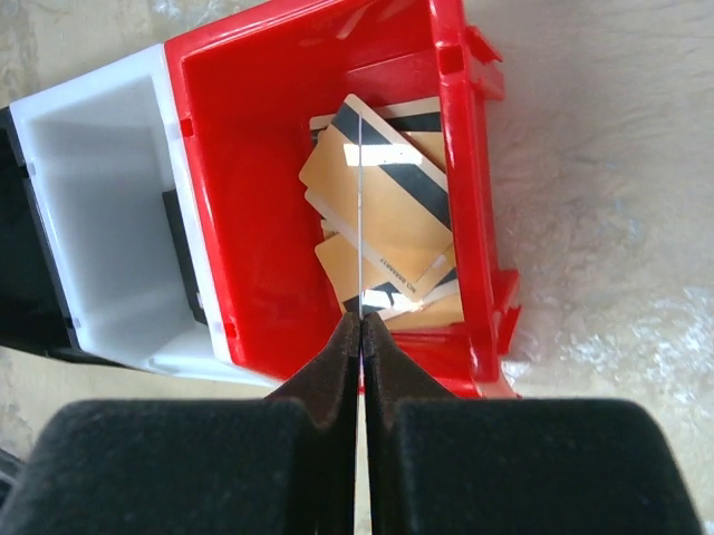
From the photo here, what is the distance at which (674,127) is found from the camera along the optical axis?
0.174 m

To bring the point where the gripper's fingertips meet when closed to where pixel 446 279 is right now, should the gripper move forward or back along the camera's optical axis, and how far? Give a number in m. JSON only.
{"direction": "forward", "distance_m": 0.071}

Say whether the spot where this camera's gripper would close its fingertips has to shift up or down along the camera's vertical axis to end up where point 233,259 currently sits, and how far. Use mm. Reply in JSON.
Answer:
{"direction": "up", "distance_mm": 22}

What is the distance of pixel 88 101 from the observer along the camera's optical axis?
213 mm

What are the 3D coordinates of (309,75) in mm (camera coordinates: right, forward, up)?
(-25, 200, 91)

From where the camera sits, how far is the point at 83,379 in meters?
0.421

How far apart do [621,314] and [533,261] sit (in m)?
0.046

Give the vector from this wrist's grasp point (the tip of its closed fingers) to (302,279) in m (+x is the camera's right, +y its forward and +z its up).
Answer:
(-0.032, 0.089, 0.013)

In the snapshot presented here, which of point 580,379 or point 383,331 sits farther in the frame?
point 580,379

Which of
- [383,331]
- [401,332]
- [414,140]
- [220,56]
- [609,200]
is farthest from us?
[401,332]

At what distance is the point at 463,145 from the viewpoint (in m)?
0.136

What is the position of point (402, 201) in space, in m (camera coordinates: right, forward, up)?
(0.019, 0.217, 0.036)

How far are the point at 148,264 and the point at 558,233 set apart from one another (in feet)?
0.822

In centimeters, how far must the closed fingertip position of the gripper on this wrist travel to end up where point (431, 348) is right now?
8.5

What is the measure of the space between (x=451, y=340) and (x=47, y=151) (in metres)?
0.241

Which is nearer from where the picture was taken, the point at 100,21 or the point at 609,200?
the point at 609,200

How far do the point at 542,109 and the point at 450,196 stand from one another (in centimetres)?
8.6

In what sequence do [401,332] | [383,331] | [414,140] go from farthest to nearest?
[401,332] > [414,140] > [383,331]

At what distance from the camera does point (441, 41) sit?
130 millimetres

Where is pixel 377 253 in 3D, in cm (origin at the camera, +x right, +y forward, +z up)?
(0.7, 23.0, 1.0)

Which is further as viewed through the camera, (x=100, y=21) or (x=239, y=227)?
(x=100, y=21)

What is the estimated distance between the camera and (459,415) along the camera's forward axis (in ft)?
0.110

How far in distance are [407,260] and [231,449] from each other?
196mm

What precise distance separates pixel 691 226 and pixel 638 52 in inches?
2.91

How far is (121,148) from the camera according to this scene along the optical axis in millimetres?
273

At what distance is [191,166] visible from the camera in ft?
0.608

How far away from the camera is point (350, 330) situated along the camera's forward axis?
12.2cm
